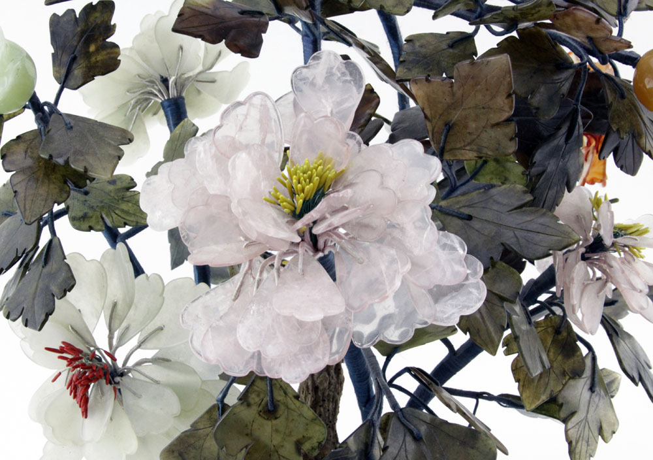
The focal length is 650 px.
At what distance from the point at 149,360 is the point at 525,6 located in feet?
1.02

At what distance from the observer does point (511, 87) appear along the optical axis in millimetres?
304

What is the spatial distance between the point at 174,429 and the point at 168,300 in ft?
0.28

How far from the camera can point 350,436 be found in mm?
357

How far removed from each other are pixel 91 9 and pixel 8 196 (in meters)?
0.16

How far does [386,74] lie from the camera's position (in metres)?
0.33

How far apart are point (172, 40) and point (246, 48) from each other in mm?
168

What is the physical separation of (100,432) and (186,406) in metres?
0.05

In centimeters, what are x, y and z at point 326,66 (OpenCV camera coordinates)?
(0, -8, 31)

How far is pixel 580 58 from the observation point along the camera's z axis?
385mm

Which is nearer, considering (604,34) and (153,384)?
(604,34)

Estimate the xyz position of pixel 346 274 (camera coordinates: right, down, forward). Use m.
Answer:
(0.01, 0.02, 0.29)

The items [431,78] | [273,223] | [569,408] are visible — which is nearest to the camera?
[273,223]

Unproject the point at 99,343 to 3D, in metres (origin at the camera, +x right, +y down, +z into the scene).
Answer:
(-0.16, 0.08, 0.46)

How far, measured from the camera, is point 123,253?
0.42 meters

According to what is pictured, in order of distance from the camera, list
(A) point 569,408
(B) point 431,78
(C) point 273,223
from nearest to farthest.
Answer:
(C) point 273,223, (B) point 431,78, (A) point 569,408

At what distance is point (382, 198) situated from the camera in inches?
10.7

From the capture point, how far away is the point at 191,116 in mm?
551

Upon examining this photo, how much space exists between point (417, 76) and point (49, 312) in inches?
9.1

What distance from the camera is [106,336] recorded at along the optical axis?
0.47m

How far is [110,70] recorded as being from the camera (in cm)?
37

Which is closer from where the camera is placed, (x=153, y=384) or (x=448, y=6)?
(x=448, y=6)

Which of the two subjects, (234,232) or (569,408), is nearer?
(234,232)
